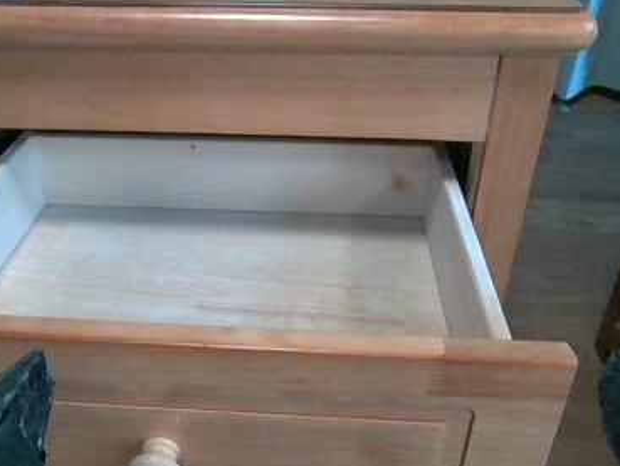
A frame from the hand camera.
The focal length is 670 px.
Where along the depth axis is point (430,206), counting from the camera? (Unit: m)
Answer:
Approx. 0.539m
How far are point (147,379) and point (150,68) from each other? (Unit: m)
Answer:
Approx. 0.226m
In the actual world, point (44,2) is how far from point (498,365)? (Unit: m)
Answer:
Approx. 0.345m
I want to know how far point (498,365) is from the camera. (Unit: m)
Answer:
Approx. 0.296m
